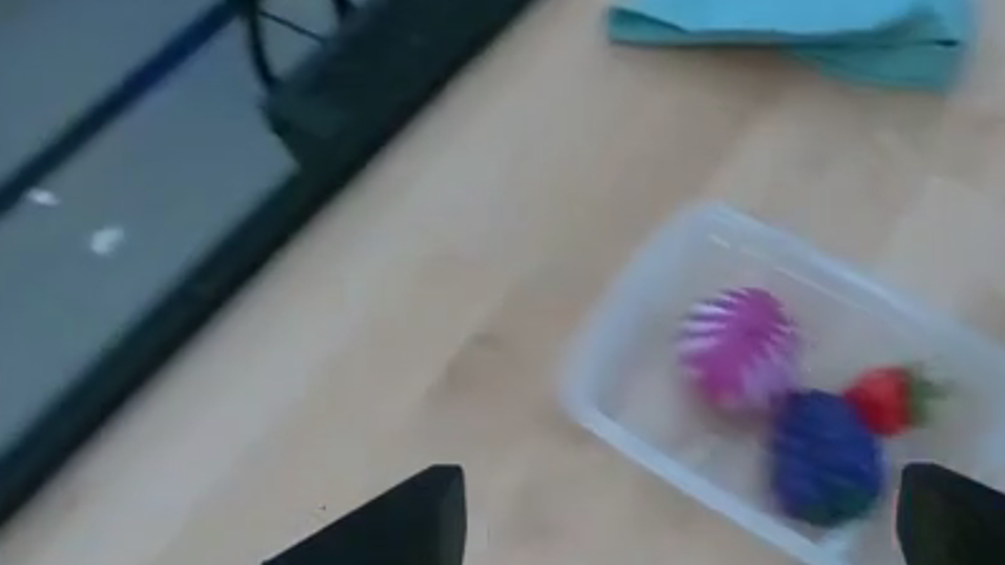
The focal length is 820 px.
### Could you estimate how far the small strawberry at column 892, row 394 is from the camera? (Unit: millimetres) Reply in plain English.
From the viewpoint of this photo, the small strawberry at column 892, row 394 is 354 mm away.

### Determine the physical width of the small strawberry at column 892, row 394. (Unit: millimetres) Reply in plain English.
The true width of the small strawberry at column 892, row 394 is 34 mm.

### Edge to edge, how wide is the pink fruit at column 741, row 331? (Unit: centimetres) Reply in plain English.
Width-wise, the pink fruit at column 741, row 331 comes in at 5.3 cm.

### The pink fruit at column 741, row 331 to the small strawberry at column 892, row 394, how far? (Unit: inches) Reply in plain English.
A straight line from the pink fruit at column 741, row 331 to the small strawberry at column 892, row 394 would be 2.8 in long.

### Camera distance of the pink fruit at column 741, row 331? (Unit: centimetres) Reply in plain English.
In camera coordinates, the pink fruit at column 741, row 331 has a depth of 35.8 cm.

